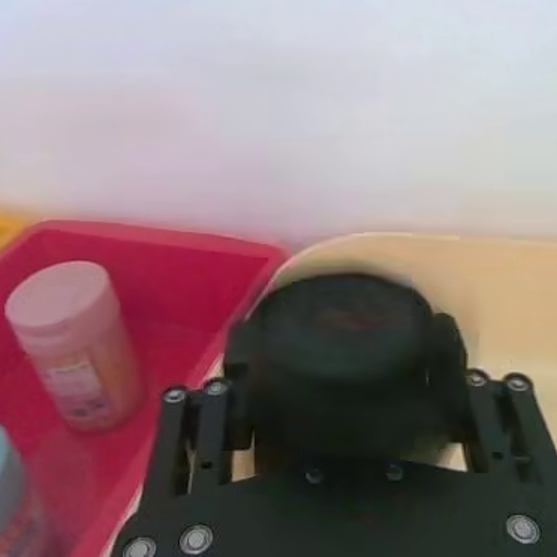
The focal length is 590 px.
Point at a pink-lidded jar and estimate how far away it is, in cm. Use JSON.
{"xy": [65, 318], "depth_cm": 27.5}
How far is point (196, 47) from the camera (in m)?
0.31
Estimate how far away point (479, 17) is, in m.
0.26
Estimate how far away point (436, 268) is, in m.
0.32
